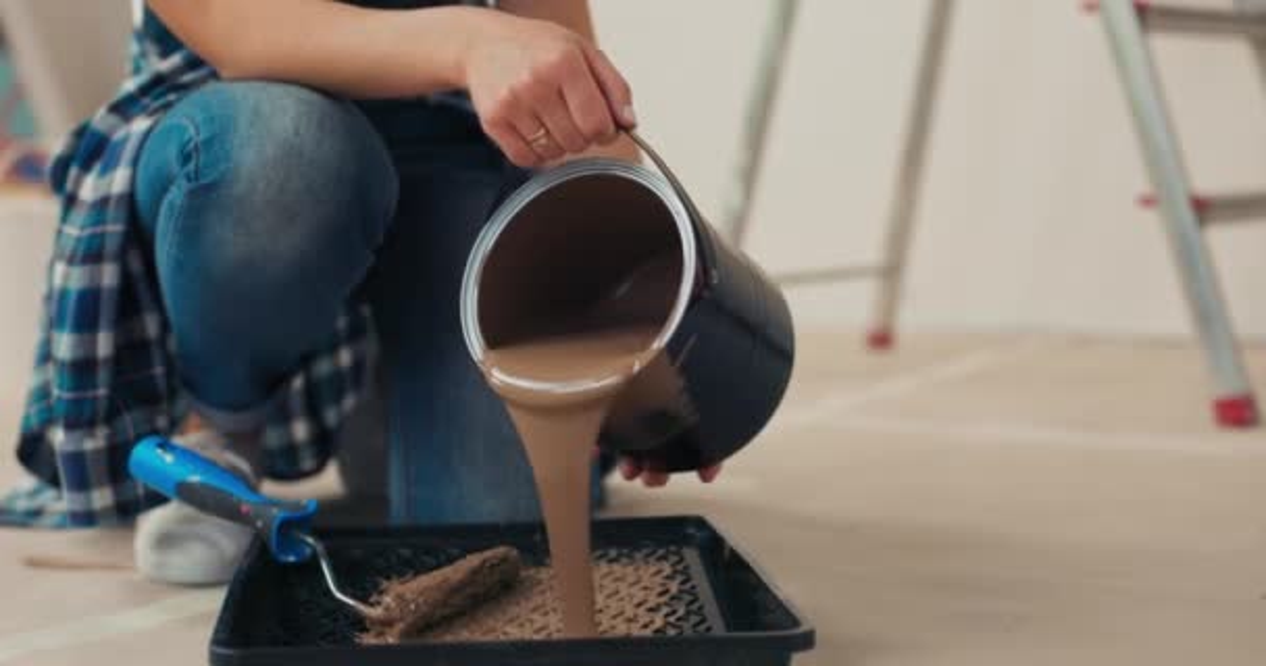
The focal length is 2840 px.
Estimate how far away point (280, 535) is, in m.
1.776
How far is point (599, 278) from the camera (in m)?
1.632
